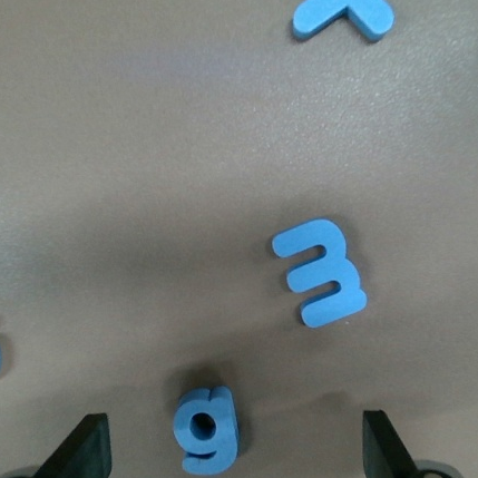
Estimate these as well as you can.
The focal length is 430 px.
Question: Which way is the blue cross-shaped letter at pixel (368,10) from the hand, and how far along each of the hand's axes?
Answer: 1.7 in to the right, then 5.5 in up, then 0.6 in back

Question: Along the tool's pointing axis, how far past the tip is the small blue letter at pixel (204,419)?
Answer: About 0.3 in

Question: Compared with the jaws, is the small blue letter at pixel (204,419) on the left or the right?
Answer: Left

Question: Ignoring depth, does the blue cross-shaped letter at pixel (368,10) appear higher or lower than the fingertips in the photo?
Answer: Higher

